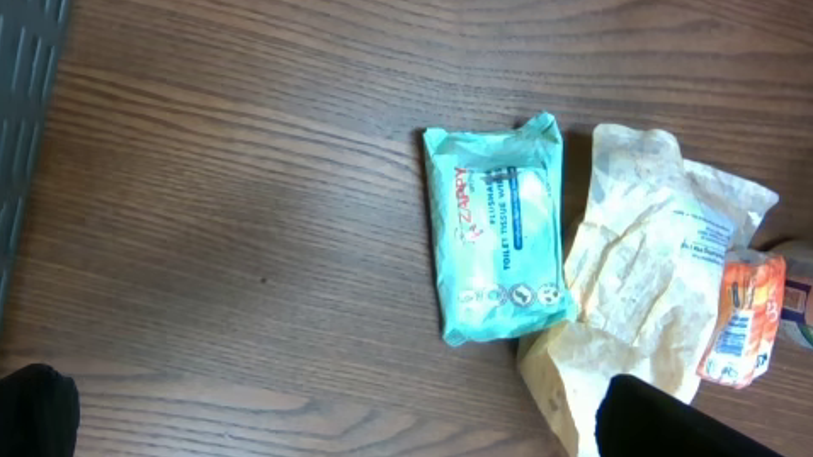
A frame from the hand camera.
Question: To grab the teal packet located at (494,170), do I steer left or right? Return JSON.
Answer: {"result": "right"}

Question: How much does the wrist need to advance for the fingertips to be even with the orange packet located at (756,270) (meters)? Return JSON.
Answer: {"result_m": 0.189}

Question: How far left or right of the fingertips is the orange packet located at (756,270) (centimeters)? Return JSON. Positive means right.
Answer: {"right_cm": 23.8}

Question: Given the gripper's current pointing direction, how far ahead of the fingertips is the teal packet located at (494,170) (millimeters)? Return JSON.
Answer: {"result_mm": 212}

